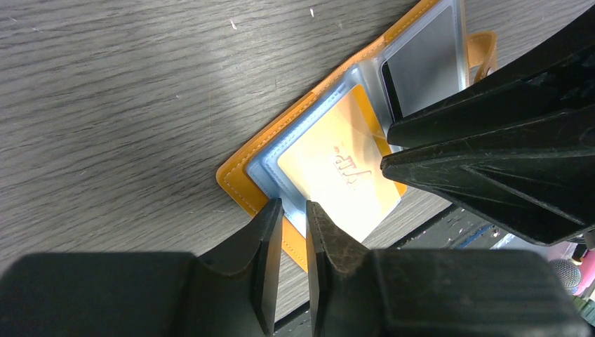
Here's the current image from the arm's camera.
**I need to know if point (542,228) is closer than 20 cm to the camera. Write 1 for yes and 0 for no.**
1

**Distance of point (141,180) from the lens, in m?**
Point (141,180) sits about 0.114 m away.

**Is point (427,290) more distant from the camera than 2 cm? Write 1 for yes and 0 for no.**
1

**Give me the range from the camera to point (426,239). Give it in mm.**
I'd say 263 mm.

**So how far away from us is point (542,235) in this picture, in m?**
It's roughly 0.134 m from the lens.

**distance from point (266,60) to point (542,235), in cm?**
roughly 14.3 cm

